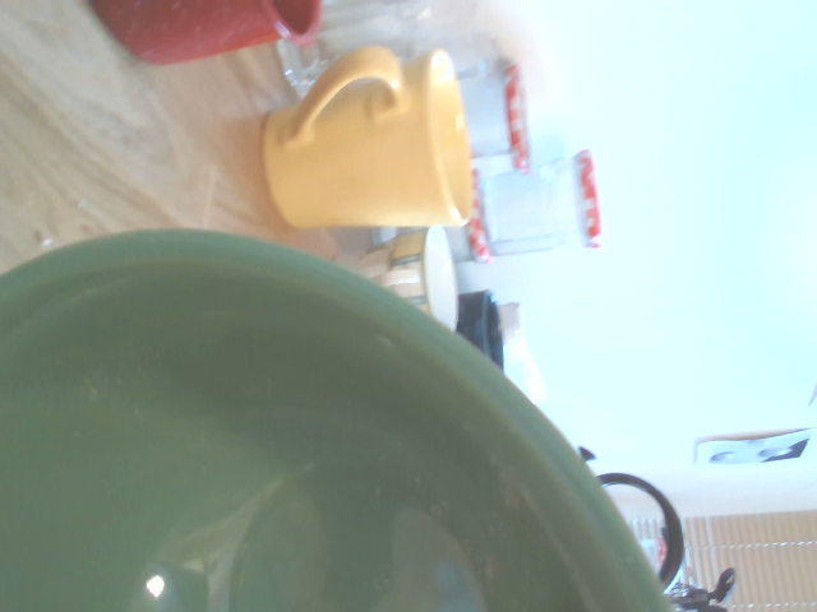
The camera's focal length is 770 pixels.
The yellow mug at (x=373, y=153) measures 13 centimetres across.
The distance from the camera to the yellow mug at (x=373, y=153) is 43 centimetres.
